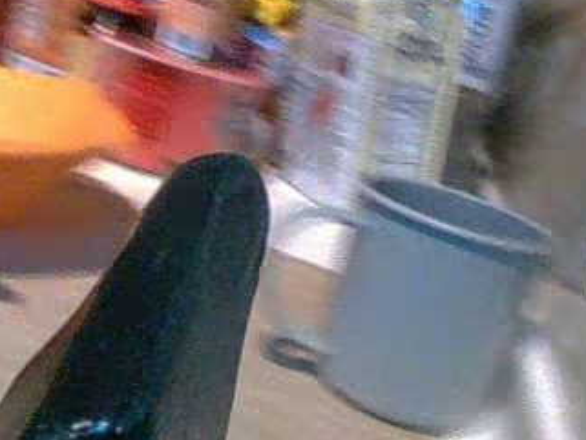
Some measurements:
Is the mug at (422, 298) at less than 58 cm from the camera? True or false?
True.
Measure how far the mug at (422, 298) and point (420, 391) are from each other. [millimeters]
Around 37 mm.
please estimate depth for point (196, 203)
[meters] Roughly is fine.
Around 0.08 m.
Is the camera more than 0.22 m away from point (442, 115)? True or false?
True.
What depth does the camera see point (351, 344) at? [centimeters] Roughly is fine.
Around 29 cm.
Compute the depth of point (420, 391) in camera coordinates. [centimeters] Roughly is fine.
Around 28 cm.
